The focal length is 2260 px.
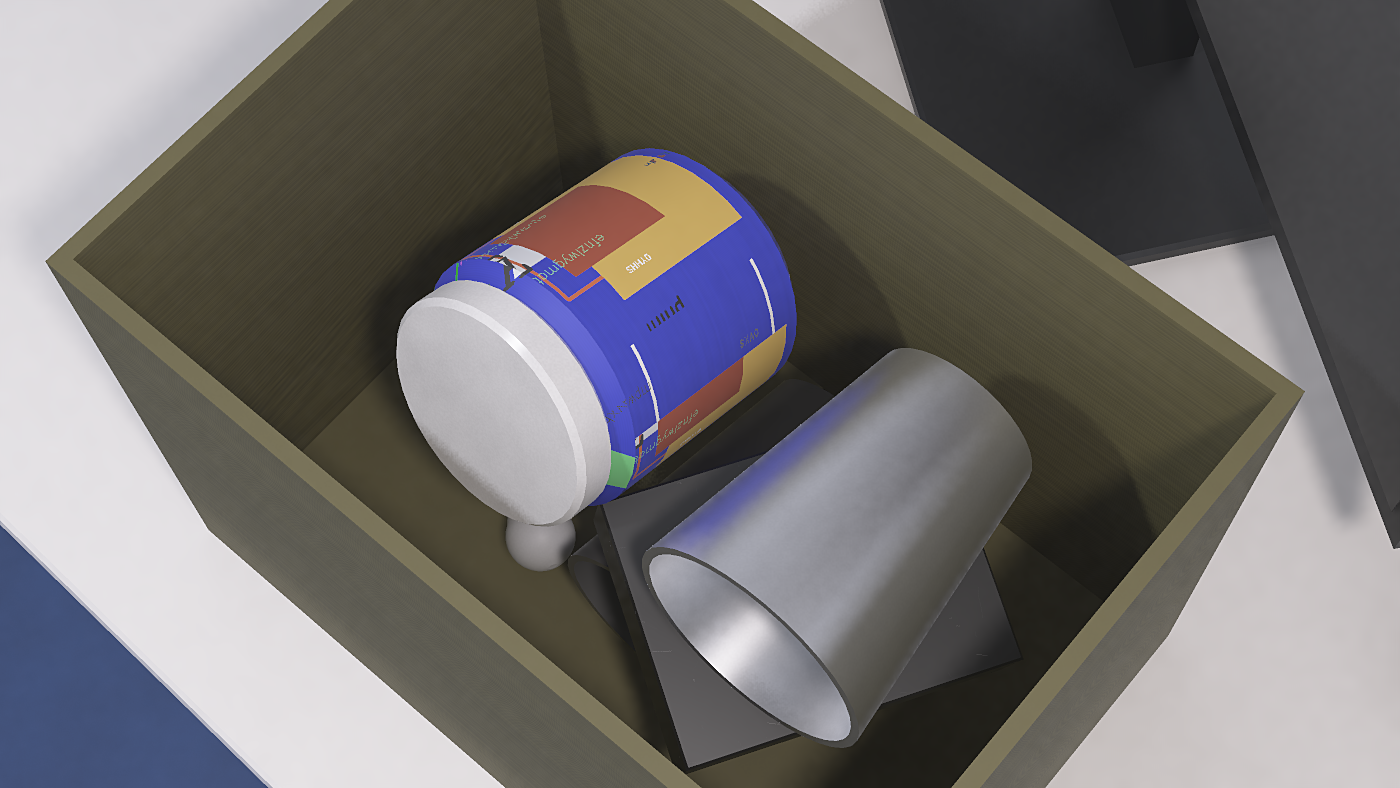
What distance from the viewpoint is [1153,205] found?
89.2 centimetres

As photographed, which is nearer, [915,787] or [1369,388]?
[1369,388]

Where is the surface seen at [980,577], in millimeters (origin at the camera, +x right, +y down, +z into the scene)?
(90, 59, 720)

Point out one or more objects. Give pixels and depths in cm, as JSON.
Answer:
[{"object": "cup", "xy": [843, 543], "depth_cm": 64.1}]

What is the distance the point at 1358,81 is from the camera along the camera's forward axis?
0.668 m

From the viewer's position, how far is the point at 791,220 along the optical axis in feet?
2.533

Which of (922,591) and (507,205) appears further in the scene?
(507,205)

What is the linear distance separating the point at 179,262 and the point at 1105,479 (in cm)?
30.9

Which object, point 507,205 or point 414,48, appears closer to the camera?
point 414,48

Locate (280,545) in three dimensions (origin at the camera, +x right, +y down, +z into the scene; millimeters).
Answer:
(-139, 50, 750)

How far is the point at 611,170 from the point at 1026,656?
0.246 meters

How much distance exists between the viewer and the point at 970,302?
722mm

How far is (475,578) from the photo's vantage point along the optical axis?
84.0 cm

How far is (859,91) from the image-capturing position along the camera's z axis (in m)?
0.671

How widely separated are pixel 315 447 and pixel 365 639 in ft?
0.369

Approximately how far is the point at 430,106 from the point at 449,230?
8.3cm

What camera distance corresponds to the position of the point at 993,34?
0.925m

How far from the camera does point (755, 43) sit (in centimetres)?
69.2
